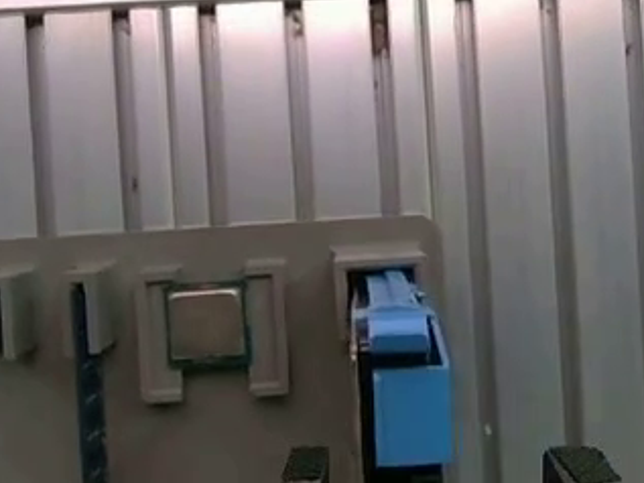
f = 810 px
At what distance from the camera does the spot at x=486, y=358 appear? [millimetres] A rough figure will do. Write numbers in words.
Three hundred eighty-one millimetres
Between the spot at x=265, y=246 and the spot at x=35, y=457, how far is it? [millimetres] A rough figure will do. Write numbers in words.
One hundred forty-two millimetres
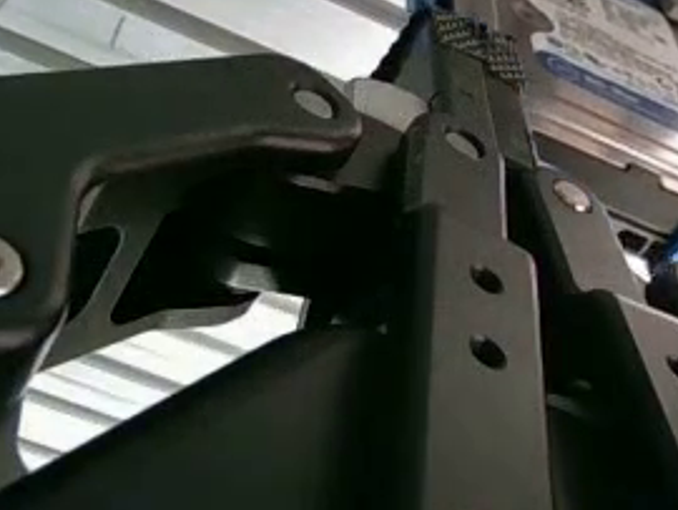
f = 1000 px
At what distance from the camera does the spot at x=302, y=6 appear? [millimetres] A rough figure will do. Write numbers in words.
Three hundred eighty-four millimetres
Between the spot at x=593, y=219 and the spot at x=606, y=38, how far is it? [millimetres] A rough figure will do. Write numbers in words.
One hundred eighty-four millimetres
